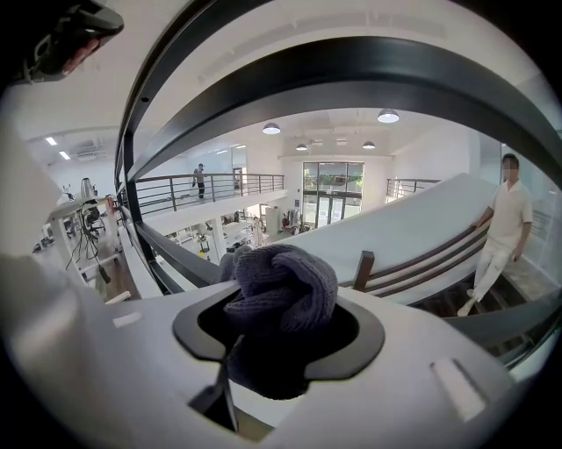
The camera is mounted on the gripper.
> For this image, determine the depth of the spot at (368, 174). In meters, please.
About 4.424m
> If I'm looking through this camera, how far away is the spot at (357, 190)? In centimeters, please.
About 489.6cm
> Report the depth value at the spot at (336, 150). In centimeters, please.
About 442.5cm
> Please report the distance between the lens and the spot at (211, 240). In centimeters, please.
About 523.6cm
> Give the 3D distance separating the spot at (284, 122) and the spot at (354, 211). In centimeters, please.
About 445.6cm
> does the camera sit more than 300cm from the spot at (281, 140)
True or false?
True
